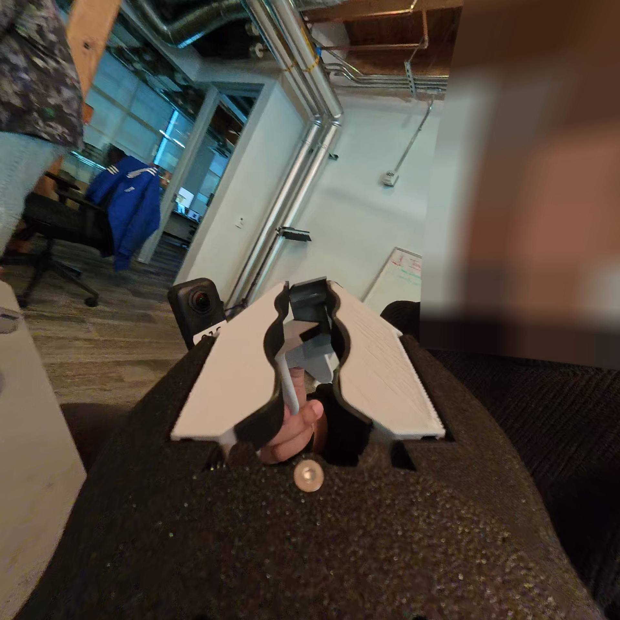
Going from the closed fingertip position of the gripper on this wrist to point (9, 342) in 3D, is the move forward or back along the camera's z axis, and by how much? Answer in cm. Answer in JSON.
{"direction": "forward", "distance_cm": 11.1}

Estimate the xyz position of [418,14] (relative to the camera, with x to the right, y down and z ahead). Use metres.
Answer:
(0.949, -2.599, 2.284)

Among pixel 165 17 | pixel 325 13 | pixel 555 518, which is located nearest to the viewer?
pixel 555 518

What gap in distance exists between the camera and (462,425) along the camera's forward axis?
6.5cm

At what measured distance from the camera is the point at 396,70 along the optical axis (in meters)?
2.572

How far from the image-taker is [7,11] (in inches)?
39.72

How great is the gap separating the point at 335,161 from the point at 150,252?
2.666 m

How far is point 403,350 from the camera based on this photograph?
0.089m

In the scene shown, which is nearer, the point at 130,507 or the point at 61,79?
the point at 130,507

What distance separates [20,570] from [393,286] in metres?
2.463

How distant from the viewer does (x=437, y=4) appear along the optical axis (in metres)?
1.780

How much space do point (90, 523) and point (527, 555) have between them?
79 millimetres

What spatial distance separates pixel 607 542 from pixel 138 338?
82.87 inches

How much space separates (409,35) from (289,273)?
101.02 inches

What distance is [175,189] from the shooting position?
338.8 centimetres

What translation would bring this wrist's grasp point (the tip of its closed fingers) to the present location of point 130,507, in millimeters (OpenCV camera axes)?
(-35, 53, -102)

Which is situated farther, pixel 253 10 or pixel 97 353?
pixel 253 10

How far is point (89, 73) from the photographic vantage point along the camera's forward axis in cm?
180.5

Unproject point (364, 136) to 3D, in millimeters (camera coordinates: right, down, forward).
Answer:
(574, -1828, 2745)

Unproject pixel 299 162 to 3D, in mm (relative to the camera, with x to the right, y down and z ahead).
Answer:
(-121, -1646, 2898)

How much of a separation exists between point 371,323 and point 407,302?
0.983 ft

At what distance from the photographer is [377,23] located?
2.569m

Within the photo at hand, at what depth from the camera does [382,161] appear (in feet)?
8.562

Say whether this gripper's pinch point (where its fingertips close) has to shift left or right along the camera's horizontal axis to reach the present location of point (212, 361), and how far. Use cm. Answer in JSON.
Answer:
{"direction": "left", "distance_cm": 3.1}

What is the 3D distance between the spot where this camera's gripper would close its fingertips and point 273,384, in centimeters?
8.5

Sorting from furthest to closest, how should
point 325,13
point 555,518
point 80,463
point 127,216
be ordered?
1. point 325,13
2. point 127,216
3. point 555,518
4. point 80,463

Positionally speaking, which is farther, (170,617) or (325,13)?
(325,13)
